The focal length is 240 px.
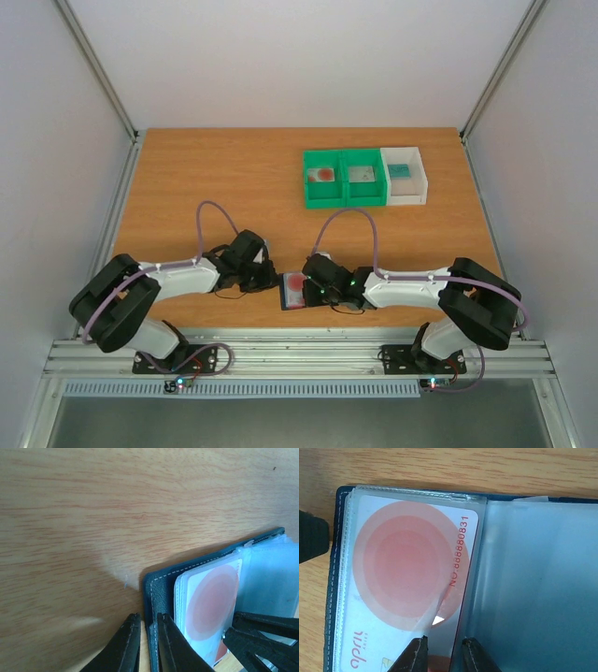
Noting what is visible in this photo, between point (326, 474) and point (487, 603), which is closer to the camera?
point (487, 603)

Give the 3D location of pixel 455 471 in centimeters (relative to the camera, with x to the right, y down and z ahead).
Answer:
(0.3, -3.7, 10.0)

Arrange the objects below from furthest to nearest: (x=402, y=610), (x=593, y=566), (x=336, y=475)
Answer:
(x=336, y=475)
(x=402, y=610)
(x=593, y=566)

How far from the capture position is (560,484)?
0.282 feet

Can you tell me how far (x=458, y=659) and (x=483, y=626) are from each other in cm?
1.6

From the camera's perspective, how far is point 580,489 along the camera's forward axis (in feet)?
0.275

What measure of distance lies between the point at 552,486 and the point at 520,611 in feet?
0.152

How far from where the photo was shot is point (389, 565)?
100mm

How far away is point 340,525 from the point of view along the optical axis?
0.374 ft

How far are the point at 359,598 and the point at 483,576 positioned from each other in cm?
5.7

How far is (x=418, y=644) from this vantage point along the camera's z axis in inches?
3.35

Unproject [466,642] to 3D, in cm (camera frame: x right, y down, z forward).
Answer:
(0.7, 3.1, 8.7)

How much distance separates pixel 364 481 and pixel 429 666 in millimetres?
91

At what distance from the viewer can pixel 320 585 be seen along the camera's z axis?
0.426ft

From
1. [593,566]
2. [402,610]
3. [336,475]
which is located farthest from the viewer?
[336,475]

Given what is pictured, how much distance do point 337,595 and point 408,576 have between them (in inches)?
1.63

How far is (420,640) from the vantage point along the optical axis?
0.090 meters

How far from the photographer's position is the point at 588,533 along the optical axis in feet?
0.256

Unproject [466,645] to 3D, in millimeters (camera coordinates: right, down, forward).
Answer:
(6, 31, 86)

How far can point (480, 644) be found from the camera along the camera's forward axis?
3.66 inches

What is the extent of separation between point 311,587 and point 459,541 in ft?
0.316

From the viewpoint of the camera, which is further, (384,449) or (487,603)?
(384,449)
